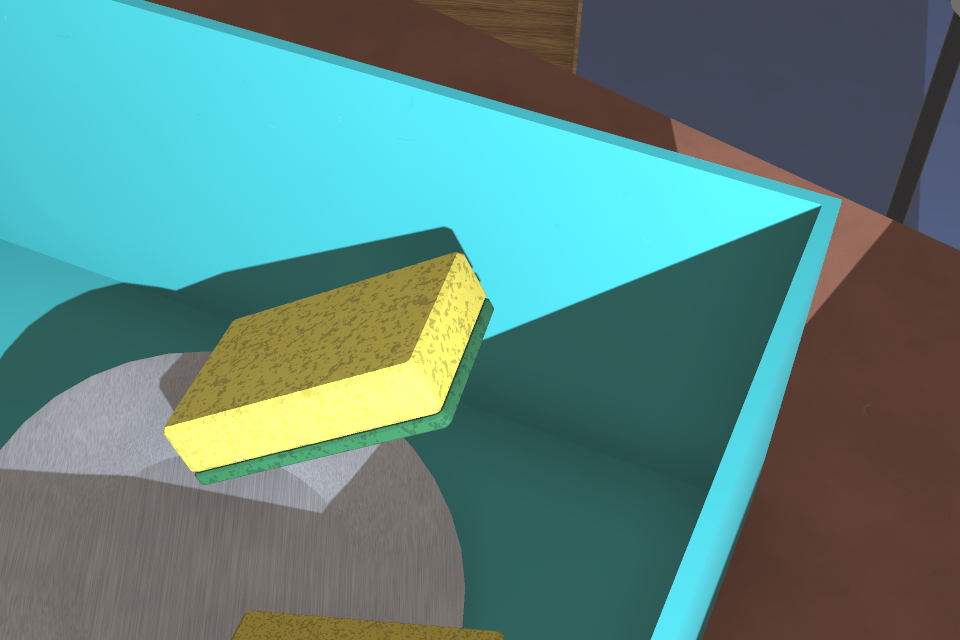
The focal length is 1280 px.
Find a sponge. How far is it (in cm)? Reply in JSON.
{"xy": [334, 372], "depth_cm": 44.3}
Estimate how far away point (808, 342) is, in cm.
61.8
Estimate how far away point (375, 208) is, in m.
0.52
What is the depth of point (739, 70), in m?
2.24
